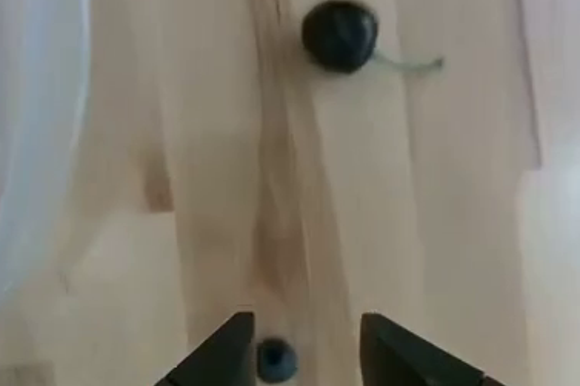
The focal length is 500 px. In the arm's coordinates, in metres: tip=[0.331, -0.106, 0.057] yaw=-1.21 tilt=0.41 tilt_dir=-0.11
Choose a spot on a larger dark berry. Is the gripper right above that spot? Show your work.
Larger dark berry: pixel (339, 36)
Going straight down, the gripper lands at: (265, 303)
Gap right in the image ≈ 0.021 m
Gap up in the image ≈ 0.088 m
Image right, in the arm's axes = (cos(yaw), sin(yaw)) = (cos(-1.21), sin(-1.21)) = (0.353, -0.936)
Image up, in the arm's axes = (-sin(yaw), cos(yaw)) = (0.936, 0.353)
Move = gap right × image right + gap up × image up = 0.021 × (0.353, -0.936) + 0.088 × (0.936, 0.353) = (0.090, 0.011) m
Goal = tip + move = (0.331, -0.106) + (0.090, 0.011) = (0.421, -0.095) m
Length of the move = √(0.090² + 0.011²) = 0.091 m
Lined up (within 0.02 m)? 0.091 ≥ 0.02, so no
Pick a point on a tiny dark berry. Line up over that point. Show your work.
Tiny dark berry: pixel (276, 360)
Going straight down, the gripper lands at: (265, 303)
Gap right in the image ≈ 0.004 m
Gap up in the image ≈ -0.021 m
Image right, in the arm's axes = (cos(yaw), sin(yaw)) = (cos(-1.21), sin(-1.21)) = (0.353, -0.936)
Image up, in the arm's axes = (-sin(yaw), cos(yaw)) = (0.936, 0.353)
Move = gap right × image right + gap up × image up = 0.004 × (0.353, -0.936) + (-0.021) × (0.936, 0.353) = (-0.018, -0.011) m
Goal = tip + move = (0.331, -0.106) + (-0.018, -0.011) = (0.313, -0.117) m
Length of the move = √((-0.018)² + (-0.011)²) = 0.021 m
Lined up already (within 0.02 m)? 0.021 ≥ 0.02, so no
